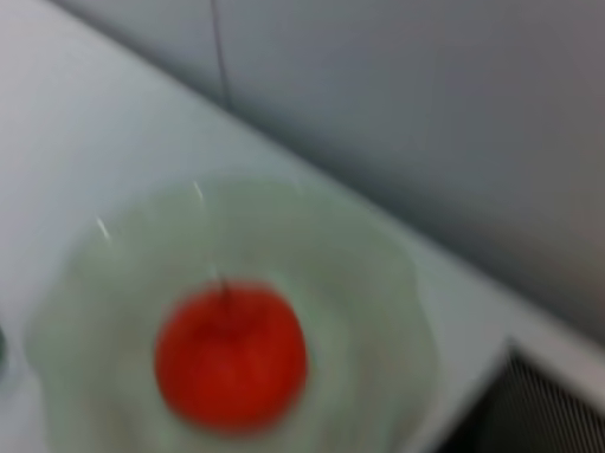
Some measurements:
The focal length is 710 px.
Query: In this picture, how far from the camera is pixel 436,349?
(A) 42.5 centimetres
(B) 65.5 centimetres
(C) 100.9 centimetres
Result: A
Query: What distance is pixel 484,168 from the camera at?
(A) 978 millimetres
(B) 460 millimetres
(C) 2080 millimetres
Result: B
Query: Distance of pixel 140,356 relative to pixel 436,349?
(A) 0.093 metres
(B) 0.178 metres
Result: B
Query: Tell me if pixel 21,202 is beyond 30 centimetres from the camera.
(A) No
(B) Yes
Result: B
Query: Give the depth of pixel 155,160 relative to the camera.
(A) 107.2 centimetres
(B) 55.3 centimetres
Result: B
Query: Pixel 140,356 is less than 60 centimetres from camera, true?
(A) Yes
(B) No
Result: A
